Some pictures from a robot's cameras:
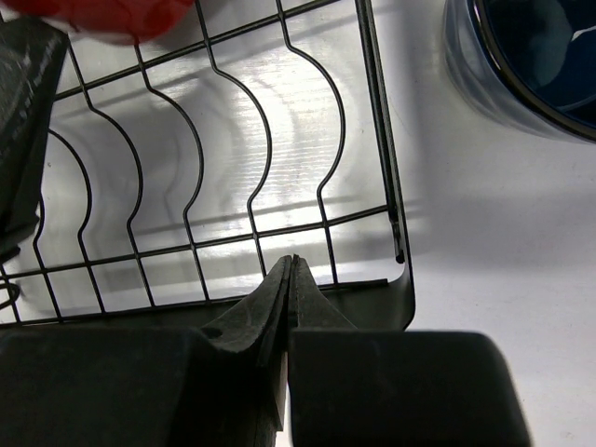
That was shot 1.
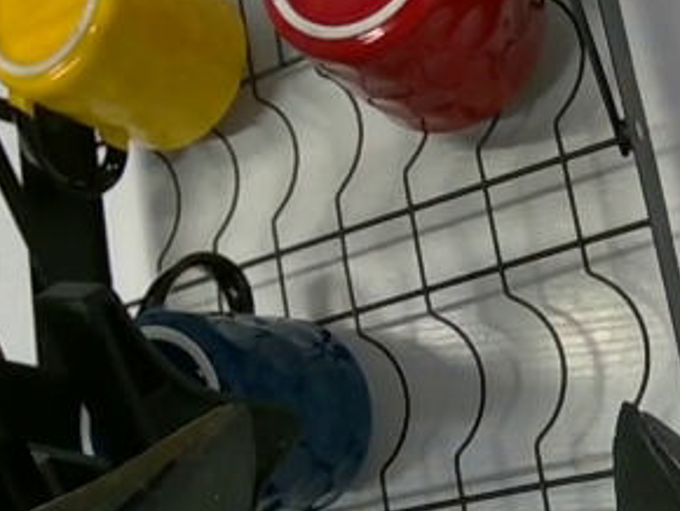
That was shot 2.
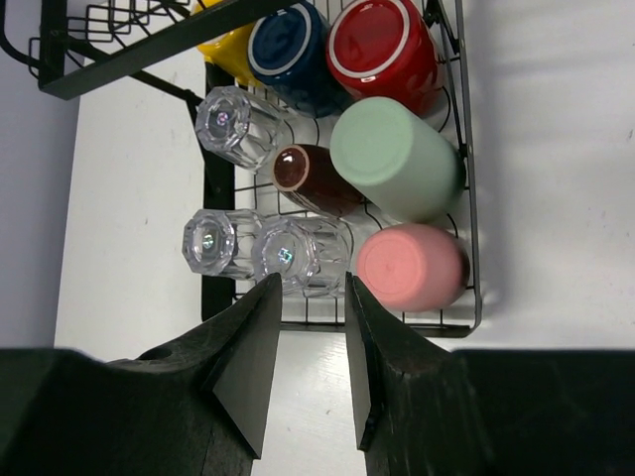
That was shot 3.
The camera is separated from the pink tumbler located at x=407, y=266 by 26 centimetres.
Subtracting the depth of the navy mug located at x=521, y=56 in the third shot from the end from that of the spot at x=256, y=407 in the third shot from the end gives -9 centimetres.
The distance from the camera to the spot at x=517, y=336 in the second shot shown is 39 centimetres.
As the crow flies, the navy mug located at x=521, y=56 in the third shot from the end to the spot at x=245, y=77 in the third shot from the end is 13 centimetres.
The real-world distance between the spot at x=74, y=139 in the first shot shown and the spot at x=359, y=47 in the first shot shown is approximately 17 centimetres.
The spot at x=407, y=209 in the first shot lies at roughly 18 centimetres from the camera.
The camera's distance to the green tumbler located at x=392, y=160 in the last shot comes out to 25 centimetres.
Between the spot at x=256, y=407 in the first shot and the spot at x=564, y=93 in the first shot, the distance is 17 centimetres.
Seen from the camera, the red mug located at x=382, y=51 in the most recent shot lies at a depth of 31 centimetres.
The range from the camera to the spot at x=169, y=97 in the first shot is 20 centimetres.
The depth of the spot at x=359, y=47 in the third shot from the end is 17 centimetres.
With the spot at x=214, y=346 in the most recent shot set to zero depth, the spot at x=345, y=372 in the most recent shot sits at 34 centimetres.
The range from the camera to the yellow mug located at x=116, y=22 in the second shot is 40 centimetres.
